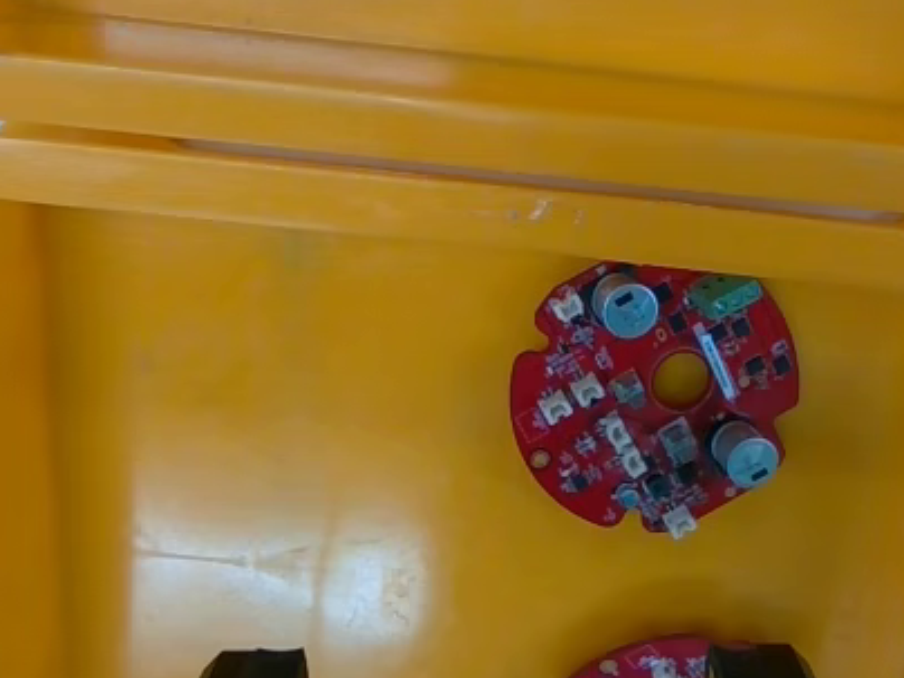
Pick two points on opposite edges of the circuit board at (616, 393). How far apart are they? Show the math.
Physical span ~ 8.6 cm
Edge pixels: (513, 380), (777, 415)
Span in the image = sqrt((777 - 513)**2 + (415 - 380)**2) = 266 px
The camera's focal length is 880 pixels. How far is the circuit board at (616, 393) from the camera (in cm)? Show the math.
Depth = focal length * physical span / span in the image = 880 * 8.6 / 266 = 28.5 cm
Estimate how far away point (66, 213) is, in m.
0.262
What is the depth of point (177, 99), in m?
0.189
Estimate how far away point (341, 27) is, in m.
0.248
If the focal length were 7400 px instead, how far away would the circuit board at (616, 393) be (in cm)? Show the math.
Depth = focal length * physical span / span in the image = 7400 * 8.6 / 266 = 239.2 cm
